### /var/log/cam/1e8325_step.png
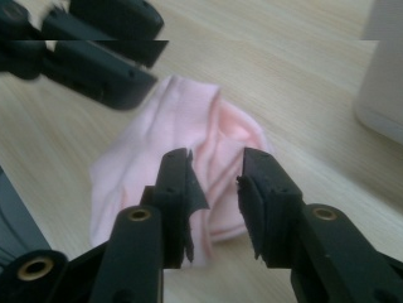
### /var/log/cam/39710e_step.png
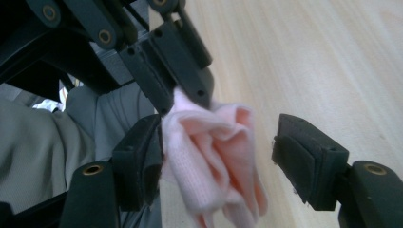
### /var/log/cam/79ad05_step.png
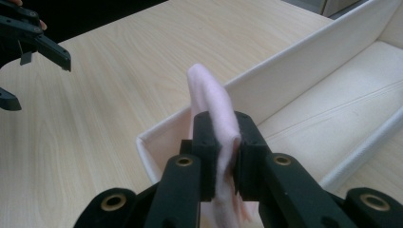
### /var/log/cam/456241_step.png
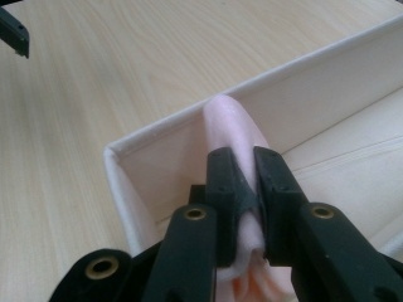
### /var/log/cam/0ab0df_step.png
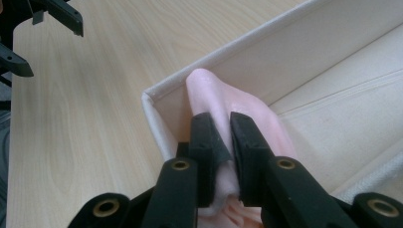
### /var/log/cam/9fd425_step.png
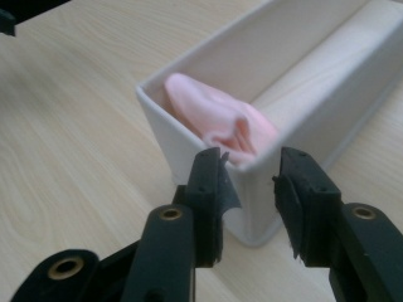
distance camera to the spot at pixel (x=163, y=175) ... 0.260 metres
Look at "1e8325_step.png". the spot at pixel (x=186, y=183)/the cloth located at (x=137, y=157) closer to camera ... the spot at pixel (x=186, y=183)
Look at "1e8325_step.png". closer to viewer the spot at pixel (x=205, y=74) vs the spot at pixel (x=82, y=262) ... the spot at pixel (x=82, y=262)
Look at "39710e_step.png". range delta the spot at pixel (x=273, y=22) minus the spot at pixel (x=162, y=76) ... 0.135 metres
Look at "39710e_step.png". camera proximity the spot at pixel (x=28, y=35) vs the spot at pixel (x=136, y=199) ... the spot at pixel (x=136, y=199)
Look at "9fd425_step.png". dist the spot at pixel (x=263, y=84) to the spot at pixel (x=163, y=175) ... 0.143 metres
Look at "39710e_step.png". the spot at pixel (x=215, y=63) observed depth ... 0.232 metres
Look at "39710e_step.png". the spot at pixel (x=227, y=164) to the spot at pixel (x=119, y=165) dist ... 0.049 metres
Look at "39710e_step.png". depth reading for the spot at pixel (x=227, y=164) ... 0.095 metres
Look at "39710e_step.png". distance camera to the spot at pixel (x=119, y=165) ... 0.065 metres
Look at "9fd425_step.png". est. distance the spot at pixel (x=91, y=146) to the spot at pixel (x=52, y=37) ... 0.267 metres
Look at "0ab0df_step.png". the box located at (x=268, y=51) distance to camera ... 0.158 metres
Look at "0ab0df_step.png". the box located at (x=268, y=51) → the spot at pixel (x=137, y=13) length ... 0.292 metres
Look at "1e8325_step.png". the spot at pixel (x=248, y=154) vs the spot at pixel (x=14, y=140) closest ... the spot at pixel (x=248, y=154)
